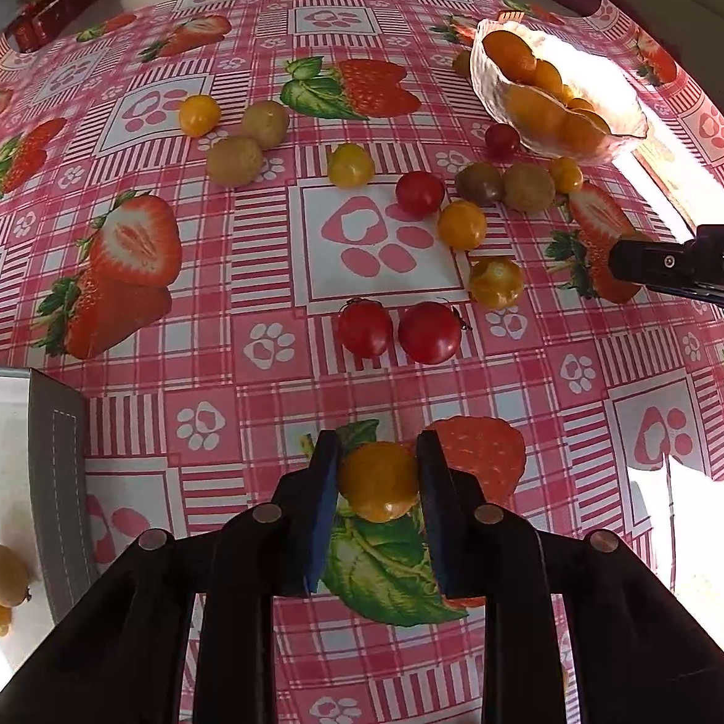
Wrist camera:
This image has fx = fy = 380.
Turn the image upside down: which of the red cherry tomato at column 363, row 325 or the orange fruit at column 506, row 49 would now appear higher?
the red cherry tomato
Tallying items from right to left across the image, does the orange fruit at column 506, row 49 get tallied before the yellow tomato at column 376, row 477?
yes
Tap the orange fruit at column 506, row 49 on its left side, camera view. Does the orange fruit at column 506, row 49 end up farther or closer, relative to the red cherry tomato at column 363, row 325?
farther
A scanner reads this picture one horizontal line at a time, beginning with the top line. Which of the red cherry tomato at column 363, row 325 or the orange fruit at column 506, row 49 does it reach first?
the orange fruit
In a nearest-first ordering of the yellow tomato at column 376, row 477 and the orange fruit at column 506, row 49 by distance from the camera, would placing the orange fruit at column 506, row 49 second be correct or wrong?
correct
